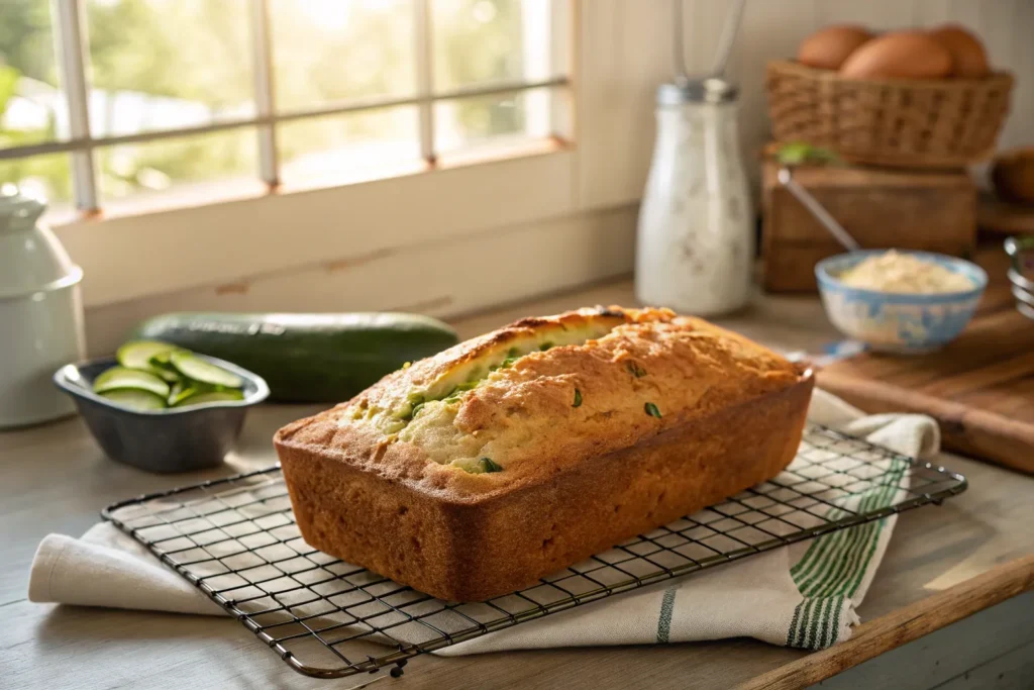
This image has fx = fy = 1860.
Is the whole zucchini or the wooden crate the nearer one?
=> the whole zucchini
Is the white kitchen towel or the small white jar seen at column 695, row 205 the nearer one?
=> the white kitchen towel
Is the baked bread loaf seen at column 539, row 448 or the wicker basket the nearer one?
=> the baked bread loaf
